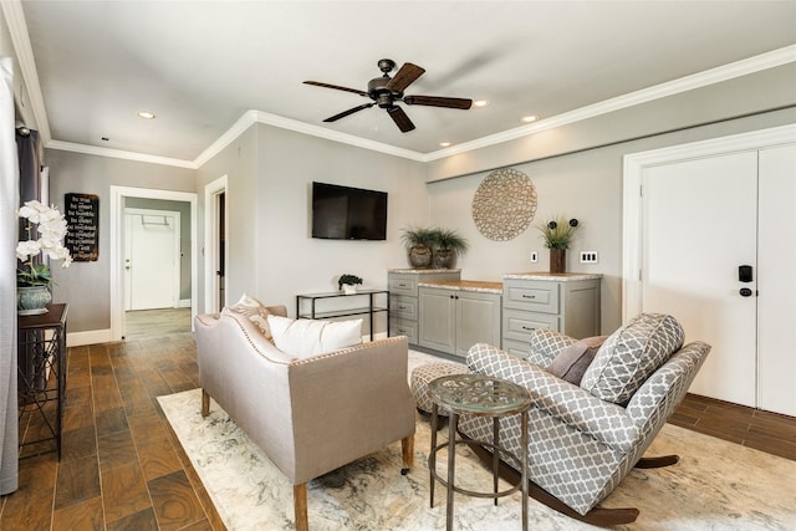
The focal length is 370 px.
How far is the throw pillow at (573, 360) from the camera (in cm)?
181.5
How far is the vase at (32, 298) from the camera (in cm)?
231.1
